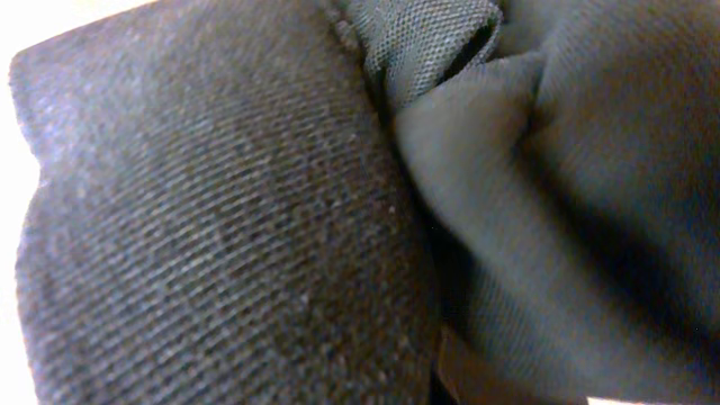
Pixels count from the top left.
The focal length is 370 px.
### Is the spot at pixel (327, 316) more distant from the camera than 7 centimetres?
a) Yes
b) No
b

